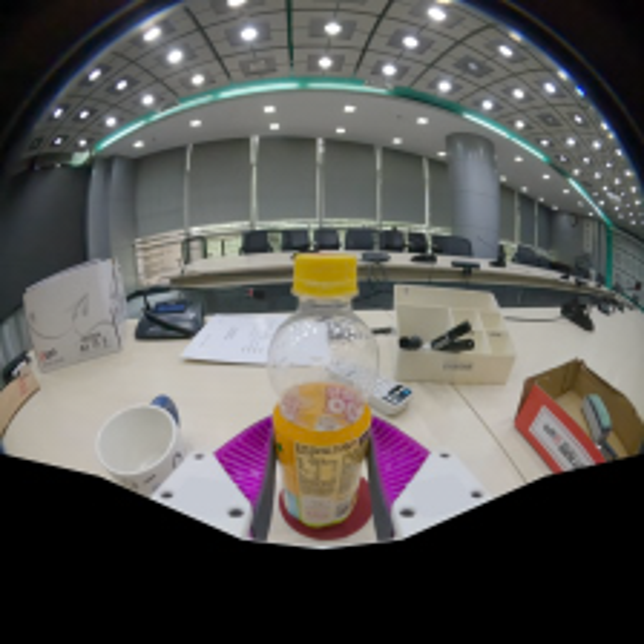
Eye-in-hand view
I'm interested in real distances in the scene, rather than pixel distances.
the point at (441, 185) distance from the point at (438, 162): 2.2 ft
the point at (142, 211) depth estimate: 12.6 ft
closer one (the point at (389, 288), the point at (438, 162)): the point at (389, 288)
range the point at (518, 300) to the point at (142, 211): 21.5 ft
